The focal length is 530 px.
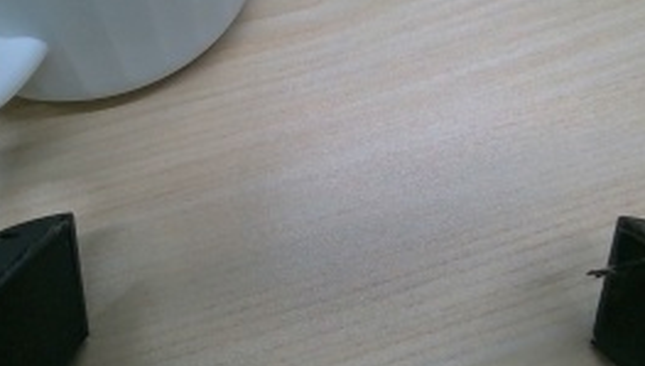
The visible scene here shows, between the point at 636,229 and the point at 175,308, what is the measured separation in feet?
0.253

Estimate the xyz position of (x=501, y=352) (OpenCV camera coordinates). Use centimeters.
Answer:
(3.2, 3.1, 9.7)

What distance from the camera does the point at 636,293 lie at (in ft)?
0.246

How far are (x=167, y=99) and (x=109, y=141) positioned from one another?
0.016m

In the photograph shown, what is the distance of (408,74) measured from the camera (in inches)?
4.98

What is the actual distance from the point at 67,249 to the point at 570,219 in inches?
3.72

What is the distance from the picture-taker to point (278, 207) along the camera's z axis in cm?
10.9

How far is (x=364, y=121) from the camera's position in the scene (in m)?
0.120

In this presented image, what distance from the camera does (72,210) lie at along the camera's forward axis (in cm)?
10.7

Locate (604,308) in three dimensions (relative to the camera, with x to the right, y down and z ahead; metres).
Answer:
(0.047, 0.021, 0.091)

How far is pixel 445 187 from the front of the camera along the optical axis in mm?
113

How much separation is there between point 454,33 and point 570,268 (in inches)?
2.45

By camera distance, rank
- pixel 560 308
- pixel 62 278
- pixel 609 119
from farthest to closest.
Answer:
pixel 609 119
pixel 560 308
pixel 62 278

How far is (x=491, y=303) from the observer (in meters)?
0.101

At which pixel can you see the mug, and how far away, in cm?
[79, 1], 9.2 cm

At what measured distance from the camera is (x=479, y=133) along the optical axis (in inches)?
4.70

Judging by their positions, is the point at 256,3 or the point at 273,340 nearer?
the point at 273,340

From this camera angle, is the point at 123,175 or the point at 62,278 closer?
the point at 62,278
